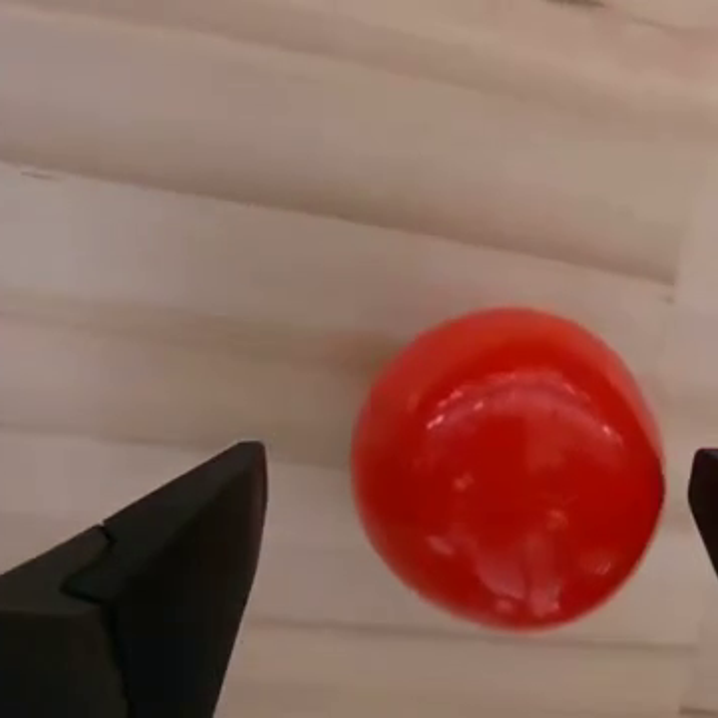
**Any idea how wide the red ball at (505,437) is?**
2 inches or so.

**Along the viewing direction, how far away is the red ball at (505,437)?**
About 4 inches from the camera.

